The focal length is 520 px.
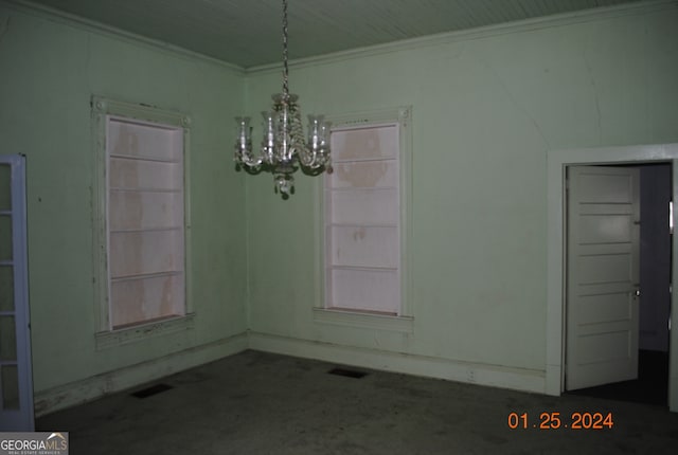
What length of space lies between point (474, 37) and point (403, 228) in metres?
1.92

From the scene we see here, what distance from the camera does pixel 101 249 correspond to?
182 inches

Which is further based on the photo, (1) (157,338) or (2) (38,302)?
(1) (157,338)

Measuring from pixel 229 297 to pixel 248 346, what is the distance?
68cm

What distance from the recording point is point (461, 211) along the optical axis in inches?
197

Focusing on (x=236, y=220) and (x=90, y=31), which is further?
(x=236, y=220)

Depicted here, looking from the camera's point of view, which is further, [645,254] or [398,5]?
[645,254]

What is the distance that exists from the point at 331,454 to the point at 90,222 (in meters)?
2.83

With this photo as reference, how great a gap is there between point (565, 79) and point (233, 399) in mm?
4012

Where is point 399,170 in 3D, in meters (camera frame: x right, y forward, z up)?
(0.61, 5.27, 0.57)

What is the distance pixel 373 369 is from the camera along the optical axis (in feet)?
17.7

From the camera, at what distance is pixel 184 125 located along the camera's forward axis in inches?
213

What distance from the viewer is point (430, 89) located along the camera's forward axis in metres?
5.11

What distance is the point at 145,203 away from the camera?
5.23 m

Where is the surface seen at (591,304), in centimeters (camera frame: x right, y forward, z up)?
(229, 475, -70)

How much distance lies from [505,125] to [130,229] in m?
3.65

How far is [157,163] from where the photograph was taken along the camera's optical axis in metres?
5.35

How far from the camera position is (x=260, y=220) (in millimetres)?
6184

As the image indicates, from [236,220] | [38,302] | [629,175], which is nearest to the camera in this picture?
[38,302]

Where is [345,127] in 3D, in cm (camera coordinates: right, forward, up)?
(7, 557, 107)

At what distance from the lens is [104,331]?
4.67 meters

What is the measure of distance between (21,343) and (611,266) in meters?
4.91

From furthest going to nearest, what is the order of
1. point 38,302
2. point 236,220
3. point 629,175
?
1. point 236,220
2. point 629,175
3. point 38,302
